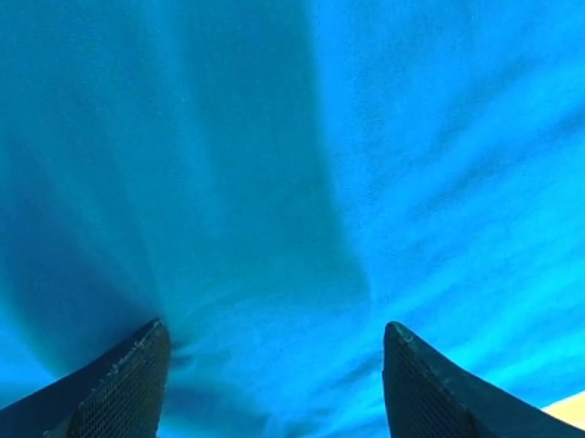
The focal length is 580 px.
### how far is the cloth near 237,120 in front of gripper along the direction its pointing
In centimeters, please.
1.5

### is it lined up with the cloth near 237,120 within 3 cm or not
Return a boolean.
False

